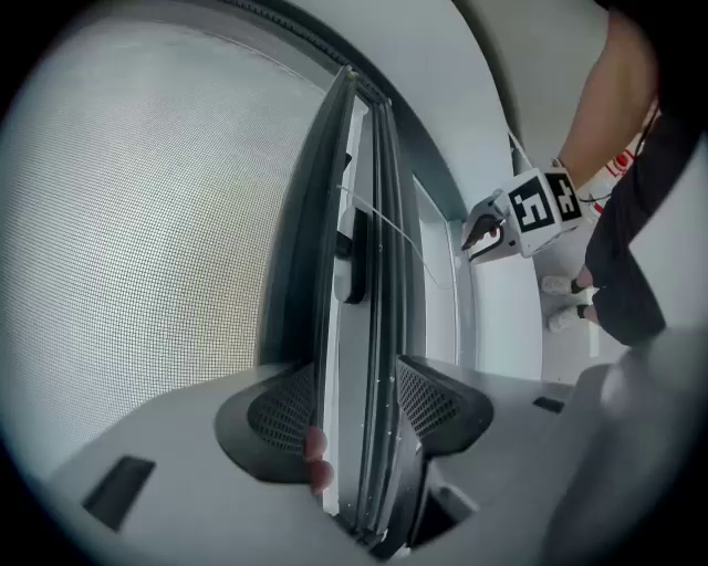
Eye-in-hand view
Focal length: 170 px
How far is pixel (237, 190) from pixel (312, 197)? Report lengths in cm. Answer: 9.5 cm.
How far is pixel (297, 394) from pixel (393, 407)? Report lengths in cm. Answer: 12.4 cm.
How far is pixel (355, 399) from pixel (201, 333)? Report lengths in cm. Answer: 15.8 cm.
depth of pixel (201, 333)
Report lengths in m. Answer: 0.102 m.
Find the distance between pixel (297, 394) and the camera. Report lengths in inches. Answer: 2.7 in.
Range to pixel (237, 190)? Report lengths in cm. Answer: 13.4 cm.
